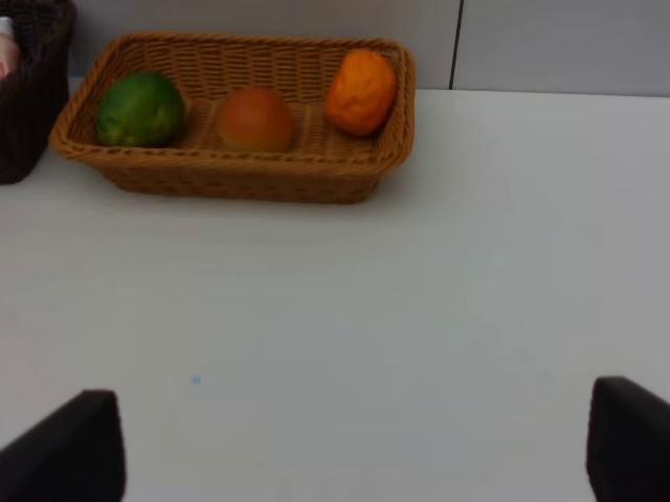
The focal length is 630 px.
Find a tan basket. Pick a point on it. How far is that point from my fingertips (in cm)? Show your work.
Where the fingertips would meet: pixel (358, 417), depth ≈ 12.0 cm
Tan basket: pixel (242, 178), depth ≈ 52.5 cm
Forward = object depth - fingertip depth = 52.5 - 12.0 = 40.5 cm
Right of the fingertips ≈ -8.1 cm
Down from the fingertips ≈ -9.5 cm
Distance = √(forward² + right² + down²) = √(40.5² + (-8.1)² + (-9.5)²) = 42.4 cm
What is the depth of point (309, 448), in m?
0.400
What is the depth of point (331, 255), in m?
0.518
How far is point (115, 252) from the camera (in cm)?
52.4
